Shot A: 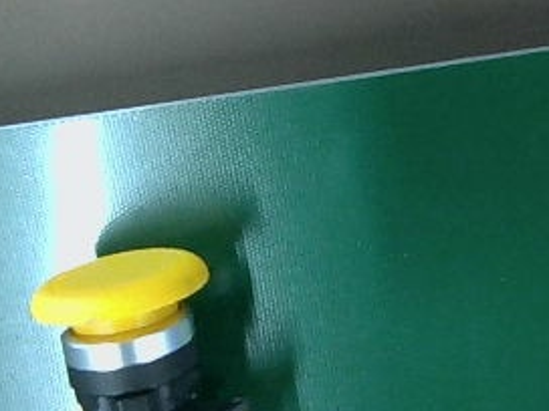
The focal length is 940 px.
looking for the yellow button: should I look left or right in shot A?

left

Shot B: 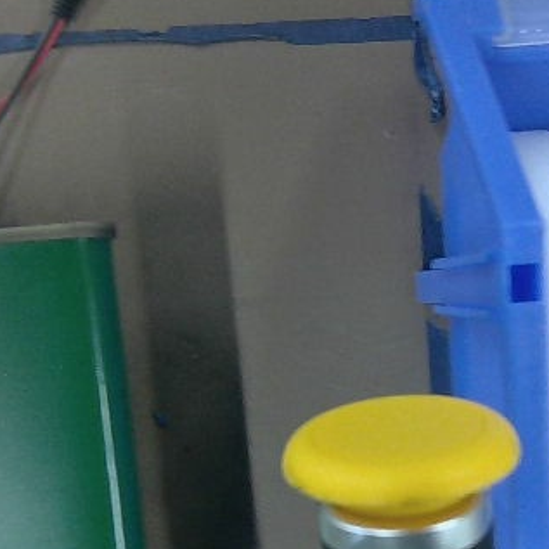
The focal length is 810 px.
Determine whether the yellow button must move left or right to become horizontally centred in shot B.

left

